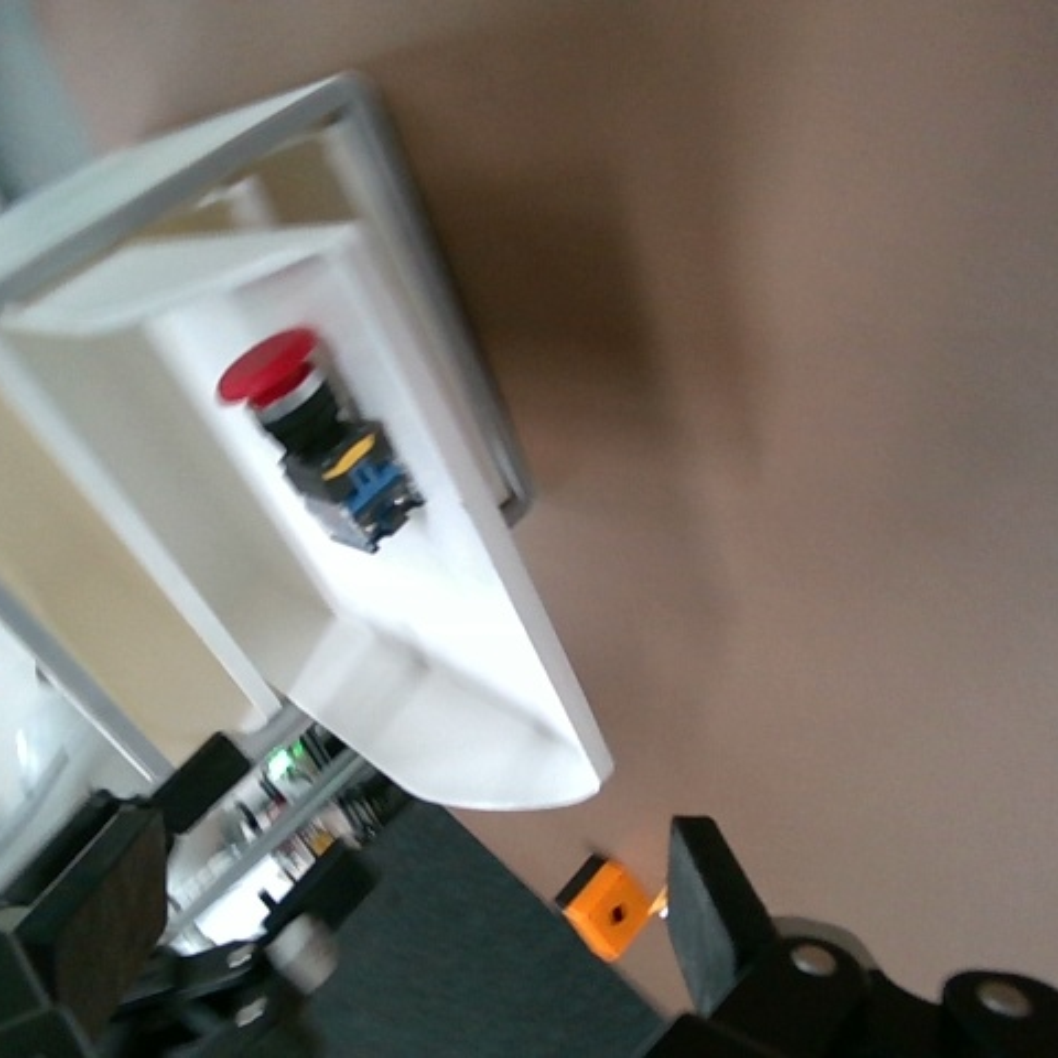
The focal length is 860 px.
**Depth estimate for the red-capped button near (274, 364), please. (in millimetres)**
279 mm.

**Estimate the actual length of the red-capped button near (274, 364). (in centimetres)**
3.7 cm, roughly.

